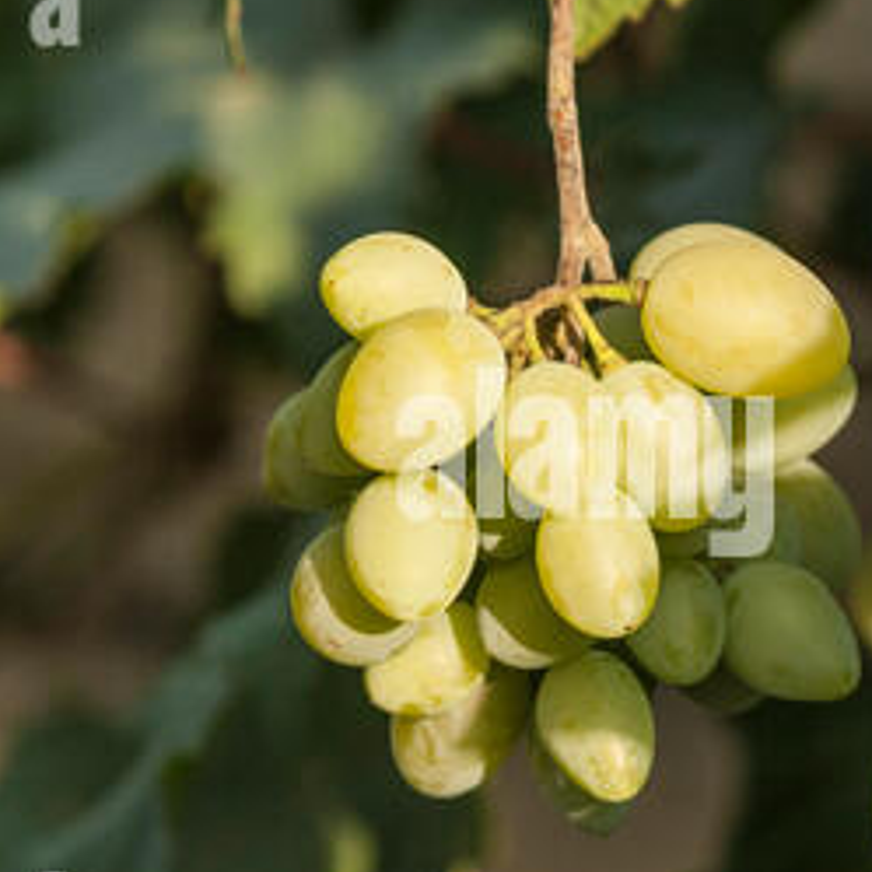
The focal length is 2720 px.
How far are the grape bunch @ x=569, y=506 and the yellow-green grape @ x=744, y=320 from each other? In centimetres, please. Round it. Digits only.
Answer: 3
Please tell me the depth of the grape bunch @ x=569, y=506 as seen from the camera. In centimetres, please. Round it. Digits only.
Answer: 33
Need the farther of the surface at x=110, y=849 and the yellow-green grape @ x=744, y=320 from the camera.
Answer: surface at x=110, y=849
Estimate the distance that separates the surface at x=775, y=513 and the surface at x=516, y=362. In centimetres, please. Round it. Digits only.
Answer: 5
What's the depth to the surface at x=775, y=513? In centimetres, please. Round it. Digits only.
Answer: 36
